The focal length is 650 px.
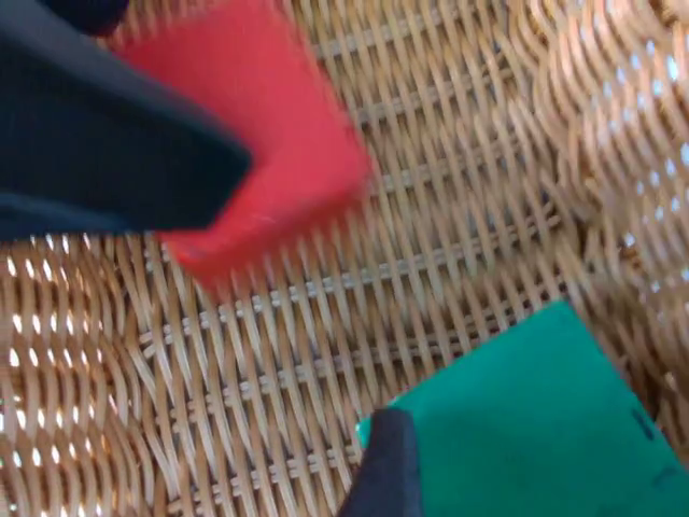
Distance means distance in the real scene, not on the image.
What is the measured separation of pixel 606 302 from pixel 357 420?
0.074 m

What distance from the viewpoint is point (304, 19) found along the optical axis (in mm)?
207

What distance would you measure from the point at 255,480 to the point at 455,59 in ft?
0.444

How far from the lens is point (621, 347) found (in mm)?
175

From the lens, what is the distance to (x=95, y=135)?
0.096m

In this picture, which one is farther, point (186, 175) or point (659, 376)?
point (659, 376)

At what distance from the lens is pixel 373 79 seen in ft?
0.659

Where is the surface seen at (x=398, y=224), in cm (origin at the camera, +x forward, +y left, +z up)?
(19.0, -1.6, 1.5)

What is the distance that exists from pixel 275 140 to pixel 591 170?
0.095 meters

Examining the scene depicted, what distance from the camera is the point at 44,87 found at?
0.267 ft

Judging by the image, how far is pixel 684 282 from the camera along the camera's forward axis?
0.159 m

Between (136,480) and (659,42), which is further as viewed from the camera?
(136,480)

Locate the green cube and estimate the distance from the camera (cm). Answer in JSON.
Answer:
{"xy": [538, 421], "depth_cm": 12.5}

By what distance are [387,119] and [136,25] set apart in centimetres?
8.7

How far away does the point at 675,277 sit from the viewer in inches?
6.35

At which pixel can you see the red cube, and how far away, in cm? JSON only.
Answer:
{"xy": [270, 162], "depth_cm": 12.9}

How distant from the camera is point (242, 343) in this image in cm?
18.7

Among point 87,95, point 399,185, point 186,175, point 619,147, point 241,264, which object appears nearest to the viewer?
point 87,95

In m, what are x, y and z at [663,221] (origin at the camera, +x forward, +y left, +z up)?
(0.161, -0.078, 0.014)
